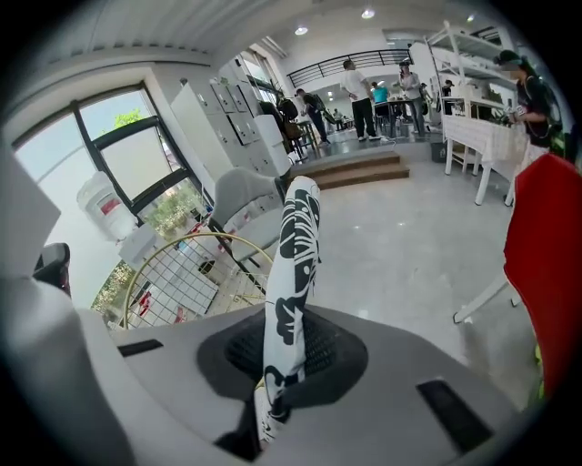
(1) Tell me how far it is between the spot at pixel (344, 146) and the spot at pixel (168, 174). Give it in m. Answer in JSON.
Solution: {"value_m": 3.019}
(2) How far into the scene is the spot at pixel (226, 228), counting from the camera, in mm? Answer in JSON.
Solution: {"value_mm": 1428}
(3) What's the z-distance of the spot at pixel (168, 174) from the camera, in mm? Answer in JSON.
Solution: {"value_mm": 1261}
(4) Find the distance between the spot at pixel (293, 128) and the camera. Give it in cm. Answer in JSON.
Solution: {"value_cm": 223.1}
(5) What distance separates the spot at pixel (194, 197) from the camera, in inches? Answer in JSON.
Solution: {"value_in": 66.0}
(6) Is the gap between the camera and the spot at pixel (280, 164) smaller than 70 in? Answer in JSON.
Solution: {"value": false}
